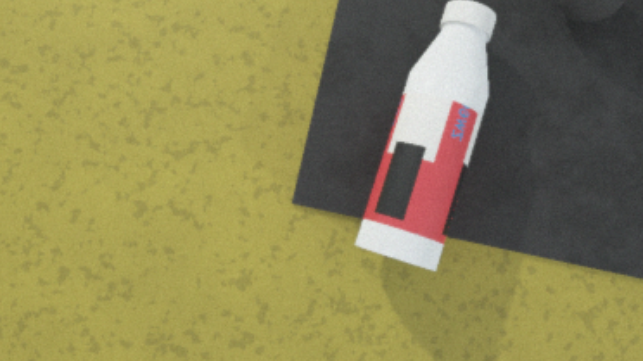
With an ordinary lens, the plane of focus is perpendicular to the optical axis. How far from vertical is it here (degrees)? 83
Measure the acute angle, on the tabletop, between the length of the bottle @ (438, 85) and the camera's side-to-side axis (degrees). 72
